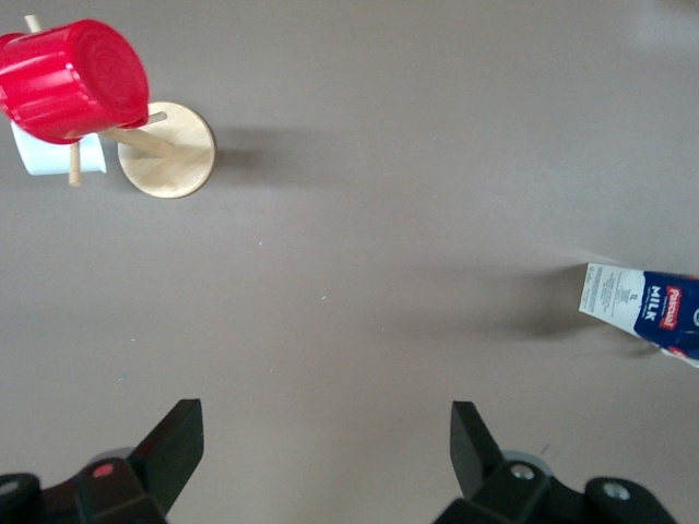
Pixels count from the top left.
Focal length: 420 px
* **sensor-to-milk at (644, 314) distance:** 47.7 cm.
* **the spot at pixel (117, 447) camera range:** 60.8 cm.
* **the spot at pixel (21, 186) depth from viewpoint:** 56.5 cm.
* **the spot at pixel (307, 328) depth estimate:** 59.6 cm.
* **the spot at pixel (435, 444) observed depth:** 61.9 cm.
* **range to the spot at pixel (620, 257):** 59.7 cm.
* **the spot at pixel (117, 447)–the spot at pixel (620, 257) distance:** 77.3 cm.
